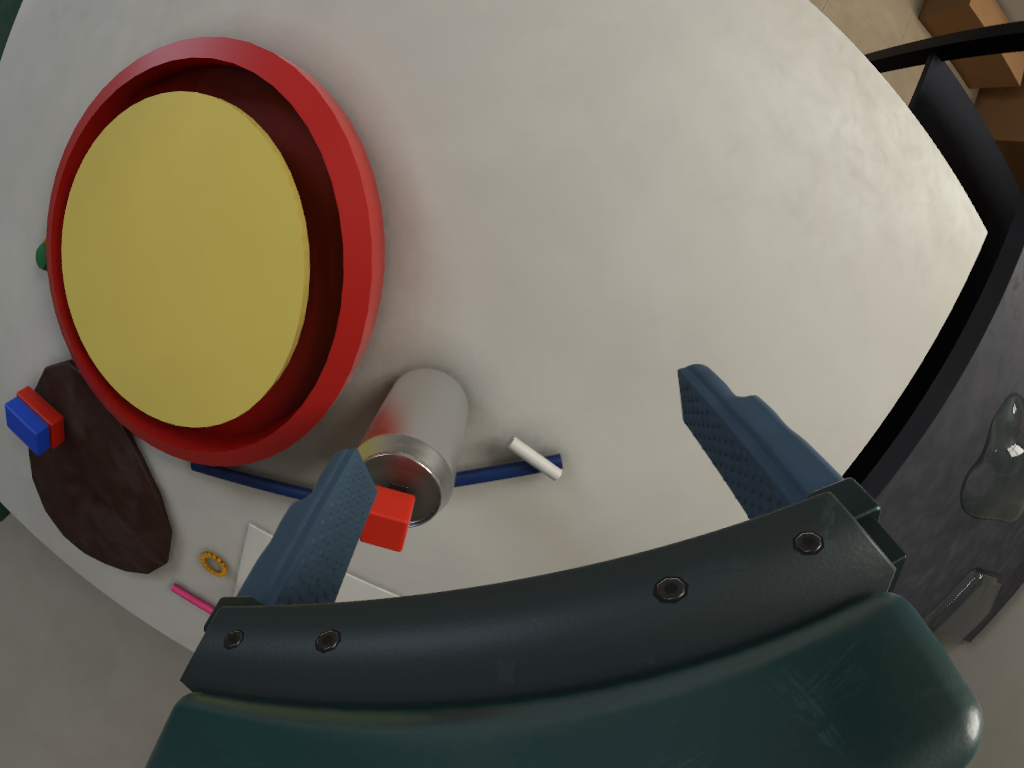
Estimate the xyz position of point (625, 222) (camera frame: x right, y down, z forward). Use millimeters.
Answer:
(98, -140, 372)

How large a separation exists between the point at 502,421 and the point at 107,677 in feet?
8.261

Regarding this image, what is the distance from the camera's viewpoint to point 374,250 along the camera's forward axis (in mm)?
350

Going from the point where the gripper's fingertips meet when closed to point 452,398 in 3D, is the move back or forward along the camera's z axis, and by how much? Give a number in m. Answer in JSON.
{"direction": "forward", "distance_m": 0.232}

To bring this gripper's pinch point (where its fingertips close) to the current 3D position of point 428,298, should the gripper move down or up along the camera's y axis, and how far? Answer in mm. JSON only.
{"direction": "up", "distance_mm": 93}

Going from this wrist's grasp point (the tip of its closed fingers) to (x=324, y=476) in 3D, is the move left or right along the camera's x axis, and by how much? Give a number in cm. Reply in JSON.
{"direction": "left", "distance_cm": 6.3}

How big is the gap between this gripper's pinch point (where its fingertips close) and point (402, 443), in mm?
164

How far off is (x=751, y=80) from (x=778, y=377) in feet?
0.984

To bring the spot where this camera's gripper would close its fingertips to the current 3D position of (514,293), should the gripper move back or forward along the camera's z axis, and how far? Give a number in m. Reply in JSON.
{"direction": "forward", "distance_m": 0.246}

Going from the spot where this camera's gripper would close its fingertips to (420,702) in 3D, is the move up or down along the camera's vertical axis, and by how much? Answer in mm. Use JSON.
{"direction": "down", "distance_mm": 23}

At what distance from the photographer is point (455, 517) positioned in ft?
1.621

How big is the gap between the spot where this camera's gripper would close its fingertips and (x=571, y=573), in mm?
91

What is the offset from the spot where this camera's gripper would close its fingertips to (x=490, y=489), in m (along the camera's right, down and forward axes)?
(-0.025, 0.095, 0.327)

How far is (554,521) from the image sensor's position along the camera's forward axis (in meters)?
0.496

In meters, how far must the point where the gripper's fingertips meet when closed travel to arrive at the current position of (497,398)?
0.286

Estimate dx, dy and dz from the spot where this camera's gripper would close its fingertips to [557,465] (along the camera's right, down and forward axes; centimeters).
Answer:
(4.3, 6.4, 29.7)

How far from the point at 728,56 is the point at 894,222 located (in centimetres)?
25.8

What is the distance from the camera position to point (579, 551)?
1.691ft

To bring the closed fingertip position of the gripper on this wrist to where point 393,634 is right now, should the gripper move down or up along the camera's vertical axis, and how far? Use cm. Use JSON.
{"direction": "down", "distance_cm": 1.9}

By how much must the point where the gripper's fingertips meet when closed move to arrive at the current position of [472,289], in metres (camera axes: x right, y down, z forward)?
(-0.037, -0.100, 0.245)
